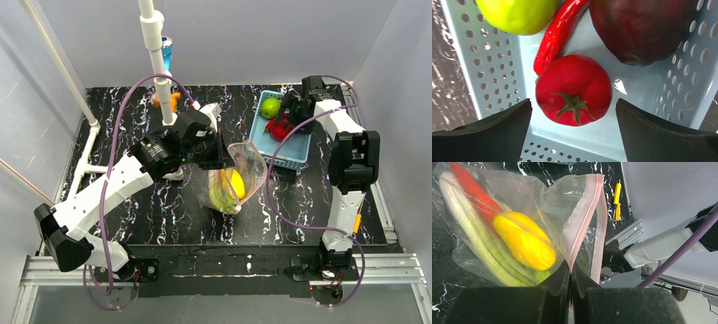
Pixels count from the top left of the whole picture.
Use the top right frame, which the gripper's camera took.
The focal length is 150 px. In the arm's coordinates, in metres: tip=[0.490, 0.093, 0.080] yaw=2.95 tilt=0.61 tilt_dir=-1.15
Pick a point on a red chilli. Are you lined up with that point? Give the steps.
Red chilli: at (558, 33)
Spot straight below the gripper: (573, 101)
Gap right in the picture ≈ -0.027 m
Gap up in the picture ≈ 0.063 m
Picture right, in the arm's axes = (cos(yaw), sin(yaw)) = (cos(2.95), sin(2.95)) = (-0.982, 0.190)
Picture up, in the arm's axes = (-sin(yaw), cos(yaw)) = (-0.190, -0.982)
Move = gap right × picture right + gap up × picture up = -0.027 × (-0.982, 0.190) + 0.063 × (-0.190, -0.982) = (0.015, -0.067) m
Target = tip + move = (0.490, 0.093) + (0.015, -0.067) = (0.505, 0.026) m
Length of the move = √(0.015² + (-0.067)²) = 0.069 m
Lined up (within 0.02 m)? 0.069 ≥ 0.02, so no
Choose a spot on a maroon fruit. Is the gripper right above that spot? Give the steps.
Maroon fruit: at (641, 27)
Spot straight below the gripper: (573, 101)
Gap right in the picture ≈ 0.052 m
Gap up in the picture ≈ 0.071 m
Picture right, in the arm's axes = (cos(yaw), sin(yaw)) = (cos(2.95), sin(2.95)) = (-0.982, 0.190)
Picture up, in the arm's axes = (-sin(yaw), cos(yaw)) = (-0.190, -0.982)
Move = gap right × picture right + gap up × picture up = 0.052 × (-0.982, 0.190) + 0.071 × (-0.190, -0.982) = (-0.065, -0.060) m
Target = tip + move = (0.490, 0.093) + (-0.065, -0.060) = (0.425, 0.033) m
Length of the move = √((-0.065)² + (-0.060)²) = 0.088 m
Lined up (within 0.02 m)? 0.088 ≥ 0.02, so no
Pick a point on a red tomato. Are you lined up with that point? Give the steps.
Red tomato: at (573, 89)
Spot straight below the gripper: (573, 101)
Gap right in the picture ≈ 0.005 m
Gap up in the picture ≈ 0.018 m
Picture right, in the arm's axes = (cos(yaw), sin(yaw)) = (cos(2.95), sin(2.95)) = (-0.982, 0.190)
Picture up, in the arm's axes = (-sin(yaw), cos(yaw)) = (-0.190, -0.982)
Move = gap right × picture right + gap up × picture up = 0.005 × (-0.982, 0.190) + 0.018 × (-0.190, -0.982) = (-0.008, -0.017) m
Target = tip + move = (0.490, 0.093) + (-0.008, -0.017) = (0.482, 0.076) m
Length of the move = √((-0.008)² + (-0.017)²) = 0.019 m
Lined up (within 0.02 m)? 0.019 < 0.02, so yes
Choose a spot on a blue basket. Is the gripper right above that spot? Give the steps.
Blue basket: at (489, 60)
Spot straight below the gripper: (573, 101)
Gap right in the picture ≈ -0.109 m
Gap up in the picture ≈ 0.032 m
Picture right, in the arm's axes = (cos(yaw), sin(yaw)) = (cos(2.95), sin(2.95)) = (-0.982, 0.190)
Picture up, in the arm's axes = (-sin(yaw), cos(yaw)) = (-0.190, -0.982)
Move = gap right × picture right + gap up × picture up = -0.109 × (-0.982, 0.190) + 0.032 × (-0.190, -0.982) = (0.101, -0.052) m
Target = tip + move = (0.490, 0.093) + (0.101, -0.052) = (0.591, 0.041) m
Length of the move = √(0.101² + (-0.052)²) = 0.114 m
Lined up (within 0.02 m)? 0.114 ≥ 0.02, so no
